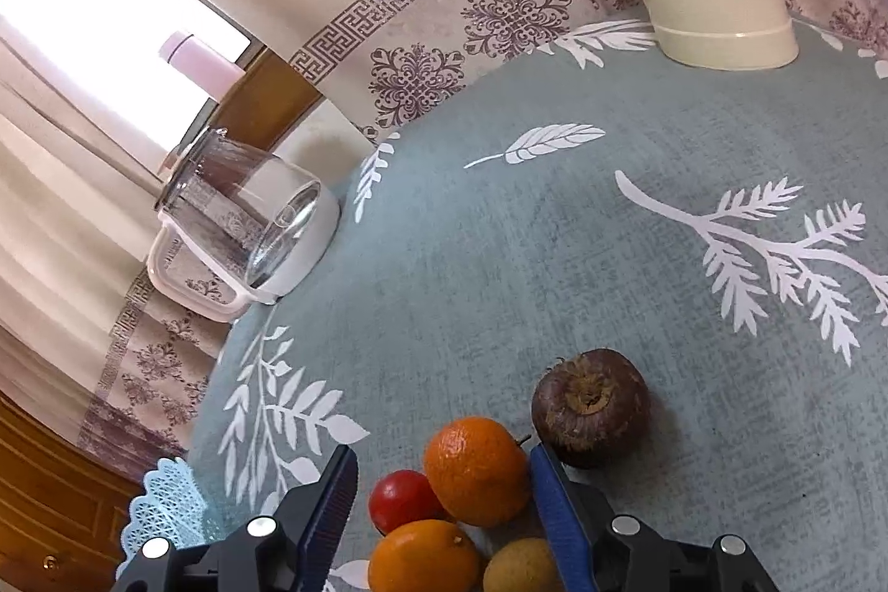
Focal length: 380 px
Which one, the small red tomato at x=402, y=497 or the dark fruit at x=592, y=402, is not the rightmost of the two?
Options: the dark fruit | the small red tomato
the small red tomato

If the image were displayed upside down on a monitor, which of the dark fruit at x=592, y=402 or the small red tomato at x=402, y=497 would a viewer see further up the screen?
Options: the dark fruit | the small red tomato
the small red tomato

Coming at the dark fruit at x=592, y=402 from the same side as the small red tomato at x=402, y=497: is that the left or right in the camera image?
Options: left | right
left

